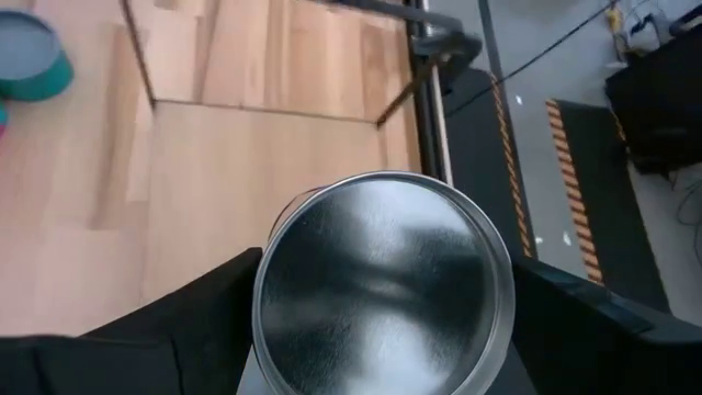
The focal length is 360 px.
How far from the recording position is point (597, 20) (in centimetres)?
225.8

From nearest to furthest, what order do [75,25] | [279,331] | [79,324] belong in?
1. [279,331]
2. [79,324]
3. [75,25]

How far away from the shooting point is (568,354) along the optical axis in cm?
7.4

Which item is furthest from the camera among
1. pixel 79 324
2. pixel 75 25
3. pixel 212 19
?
pixel 212 19

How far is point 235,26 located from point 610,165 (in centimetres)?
210.3

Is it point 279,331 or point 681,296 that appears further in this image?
point 681,296

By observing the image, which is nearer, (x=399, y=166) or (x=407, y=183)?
(x=407, y=183)

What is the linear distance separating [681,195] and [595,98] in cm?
73.8

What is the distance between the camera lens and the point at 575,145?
71.05 inches

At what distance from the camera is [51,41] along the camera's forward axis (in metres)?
0.289

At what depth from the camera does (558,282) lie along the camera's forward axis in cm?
7.9

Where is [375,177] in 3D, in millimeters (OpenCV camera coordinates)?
(8, -6, 99)

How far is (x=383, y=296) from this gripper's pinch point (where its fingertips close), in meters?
0.013

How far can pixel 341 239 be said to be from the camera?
98mm

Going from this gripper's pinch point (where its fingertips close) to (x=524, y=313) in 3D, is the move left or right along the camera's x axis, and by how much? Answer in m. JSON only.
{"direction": "right", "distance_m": 0.034}

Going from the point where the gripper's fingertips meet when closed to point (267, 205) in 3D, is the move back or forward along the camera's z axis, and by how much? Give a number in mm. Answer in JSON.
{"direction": "forward", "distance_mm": 186}

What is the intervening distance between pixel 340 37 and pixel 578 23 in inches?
95.54

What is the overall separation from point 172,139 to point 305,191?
0.375 feet

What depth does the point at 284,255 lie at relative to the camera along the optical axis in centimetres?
9.4

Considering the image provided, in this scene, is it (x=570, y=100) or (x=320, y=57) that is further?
(x=570, y=100)

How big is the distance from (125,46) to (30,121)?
0.107 meters

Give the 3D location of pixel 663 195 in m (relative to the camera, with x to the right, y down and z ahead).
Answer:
(1.723, -0.023, 1.925)

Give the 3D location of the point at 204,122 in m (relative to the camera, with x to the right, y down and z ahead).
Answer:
(-0.120, -0.065, 0.296)

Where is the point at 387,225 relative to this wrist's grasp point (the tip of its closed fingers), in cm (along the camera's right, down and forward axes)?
(0.0, -1.1, -0.9)

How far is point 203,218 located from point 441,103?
1.001ft

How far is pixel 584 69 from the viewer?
2.046 m

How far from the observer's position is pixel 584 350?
69mm
